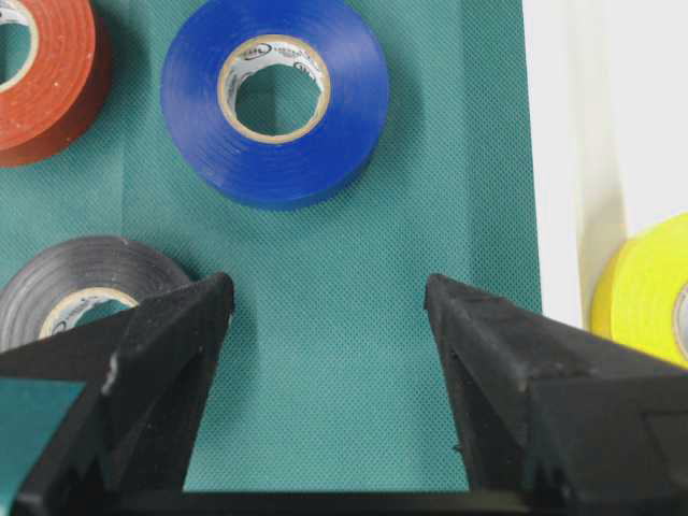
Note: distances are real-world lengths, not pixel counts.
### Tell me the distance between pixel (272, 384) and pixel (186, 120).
About 91 mm apart.

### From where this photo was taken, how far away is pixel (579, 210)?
It's about 237 mm away.

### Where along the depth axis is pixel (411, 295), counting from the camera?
The depth is 237 mm.

